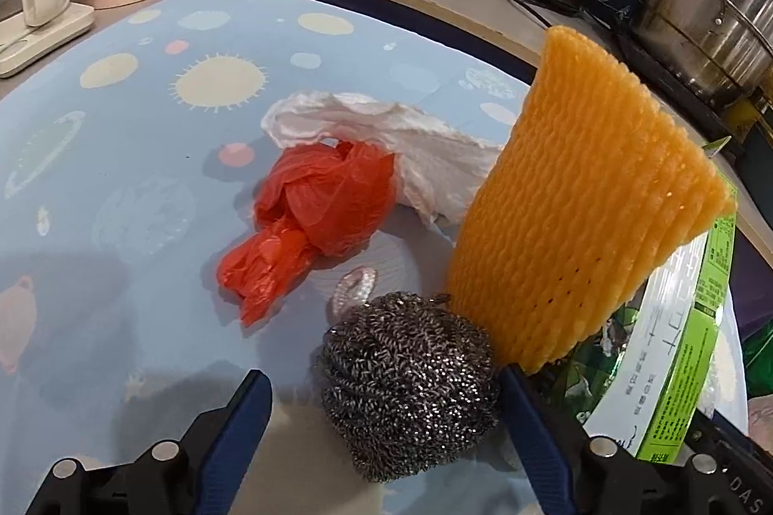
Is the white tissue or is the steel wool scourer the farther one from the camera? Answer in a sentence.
Of the white tissue and the steel wool scourer, the more distant from the viewpoint is the white tissue.
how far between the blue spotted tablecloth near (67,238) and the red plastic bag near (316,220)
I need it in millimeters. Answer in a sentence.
The blue spotted tablecloth and the red plastic bag sit about 123 mm from each other.
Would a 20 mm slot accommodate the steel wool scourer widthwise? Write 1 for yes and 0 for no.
0
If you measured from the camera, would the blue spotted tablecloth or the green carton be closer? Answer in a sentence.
Depth-wise, of the blue spotted tablecloth and the green carton, the nearer is the green carton.
